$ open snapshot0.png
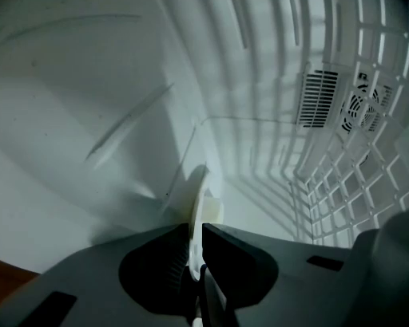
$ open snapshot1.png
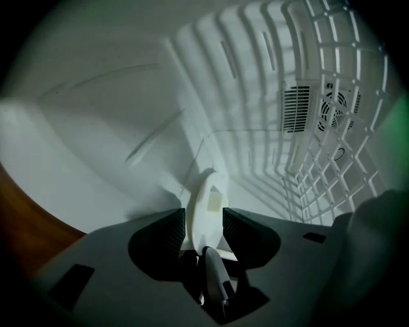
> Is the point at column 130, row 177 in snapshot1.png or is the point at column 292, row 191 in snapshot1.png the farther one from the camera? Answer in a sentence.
Of the pair the point at column 130, row 177 in snapshot1.png and the point at column 292, row 191 in snapshot1.png, the one farther out is the point at column 292, row 191 in snapshot1.png.
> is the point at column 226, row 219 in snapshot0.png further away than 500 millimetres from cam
No
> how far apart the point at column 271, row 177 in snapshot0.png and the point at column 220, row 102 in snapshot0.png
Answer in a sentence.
The distance separating the point at column 271, row 177 in snapshot0.png and the point at column 220, row 102 in snapshot0.png is roughly 203 millimetres.
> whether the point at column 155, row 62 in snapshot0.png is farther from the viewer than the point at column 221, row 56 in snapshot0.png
No
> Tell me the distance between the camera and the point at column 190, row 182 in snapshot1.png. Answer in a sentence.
The distance from the camera to the point at column 190, row 182 in snapshot1.png comes out to 143 millimetres.
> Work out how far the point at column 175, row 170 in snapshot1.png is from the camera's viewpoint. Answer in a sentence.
The point at column 175, row 170 in snapshot1.png sits 119 millimetres from the camera.
